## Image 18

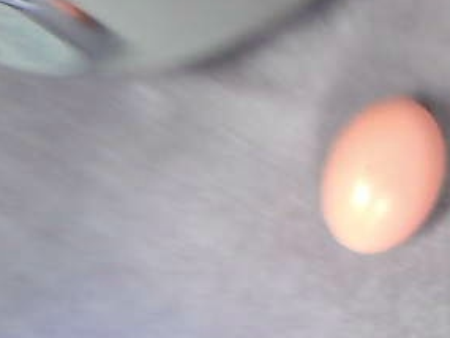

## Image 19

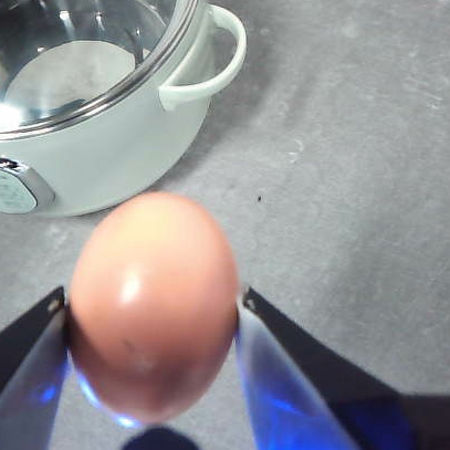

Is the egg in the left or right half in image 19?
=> Left
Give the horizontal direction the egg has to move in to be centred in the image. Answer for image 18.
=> Left
